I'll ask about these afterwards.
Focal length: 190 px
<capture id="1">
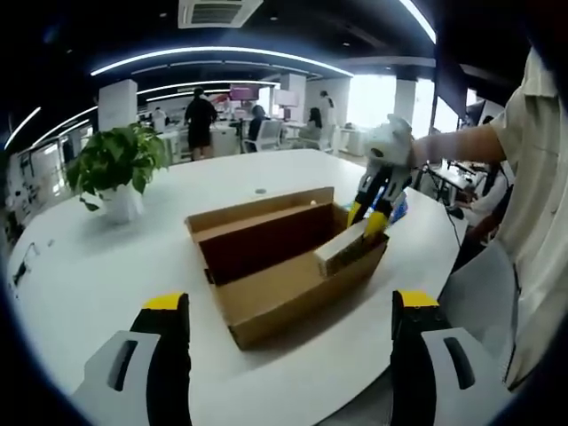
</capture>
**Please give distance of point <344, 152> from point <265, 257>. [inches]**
198.7

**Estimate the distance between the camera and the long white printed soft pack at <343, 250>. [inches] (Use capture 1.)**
10.6

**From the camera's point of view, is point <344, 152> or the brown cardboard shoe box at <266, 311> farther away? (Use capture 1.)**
point <344, 152>

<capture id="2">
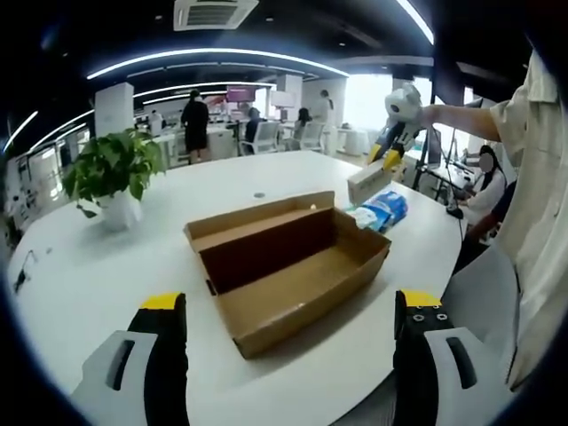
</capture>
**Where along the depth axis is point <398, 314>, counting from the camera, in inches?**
3.3

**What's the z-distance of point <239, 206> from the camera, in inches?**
22.2

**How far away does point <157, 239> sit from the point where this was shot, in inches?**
15.4

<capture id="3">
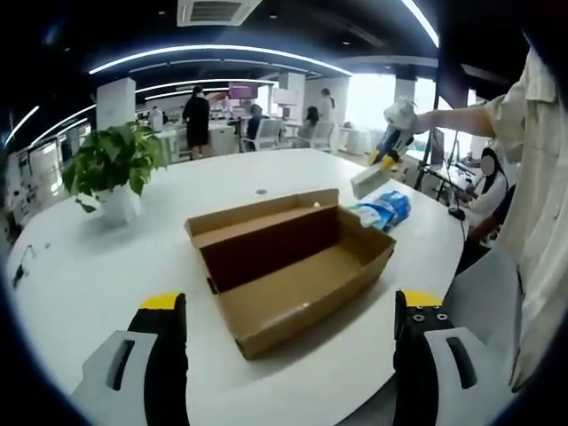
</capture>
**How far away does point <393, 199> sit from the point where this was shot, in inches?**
20.7

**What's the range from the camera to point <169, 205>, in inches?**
20.2

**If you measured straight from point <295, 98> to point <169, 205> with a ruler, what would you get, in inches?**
148.7

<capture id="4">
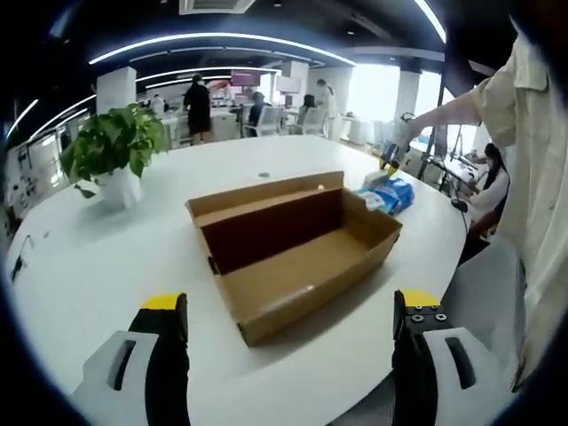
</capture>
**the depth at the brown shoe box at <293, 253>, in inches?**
13.1

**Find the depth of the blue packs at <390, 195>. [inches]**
19.0

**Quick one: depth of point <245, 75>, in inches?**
101.7

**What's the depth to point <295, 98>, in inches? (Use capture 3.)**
134.9

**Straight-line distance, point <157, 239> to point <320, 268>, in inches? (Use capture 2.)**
16.1

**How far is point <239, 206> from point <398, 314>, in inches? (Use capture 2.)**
21.1

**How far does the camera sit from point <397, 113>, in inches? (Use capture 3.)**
13.7

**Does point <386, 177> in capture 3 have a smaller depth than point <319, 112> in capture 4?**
yep

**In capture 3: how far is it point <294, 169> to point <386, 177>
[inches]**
19.5

